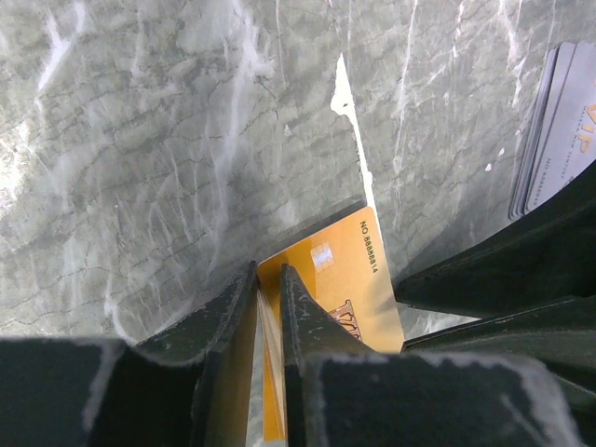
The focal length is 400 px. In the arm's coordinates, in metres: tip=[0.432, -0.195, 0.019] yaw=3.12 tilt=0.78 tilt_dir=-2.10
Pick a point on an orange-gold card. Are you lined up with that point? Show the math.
Orange-gold card: pixel (337, 258)
Spot straight below the gripper: (261, 266)
Offset right in the picture ≈ 0.031 m
Offset up in the picture ≈ 0.001 m
Picture right, in the arm's axes = (cos(yaw), sin(yaw)) = (cos(3.12), sin(3.12)) = (-1.000, 0.022)
Picture up, in the arm's axes = (-sin(yaw), cos(yaw)) = (-0.022, -1.000)
Move = offset right * picture right + offset up * picture up = 0.031 * (-1.000, 0.022) + 0.001 * (-0.022, -1.000) = (-0.031, 0.000) m
Goal = tip + move = (0.432, -0.195) + (-0.031, 0.000) = (0.401, -0.195) m
Distance to move = sqrt((-0.031)^2 + 0.000^2) = 0.031 m
Lined up (within 0.02 m)? 0.031 >= 0.02, so no
